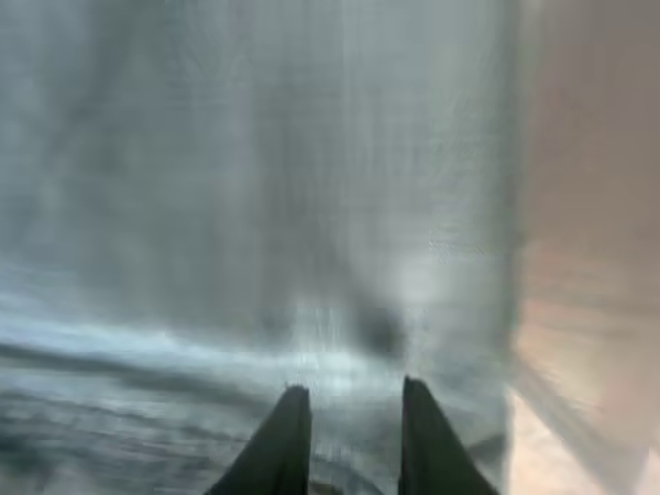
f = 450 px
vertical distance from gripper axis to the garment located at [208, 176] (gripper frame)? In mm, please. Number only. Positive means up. +29
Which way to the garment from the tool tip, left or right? left
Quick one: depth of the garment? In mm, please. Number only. 155
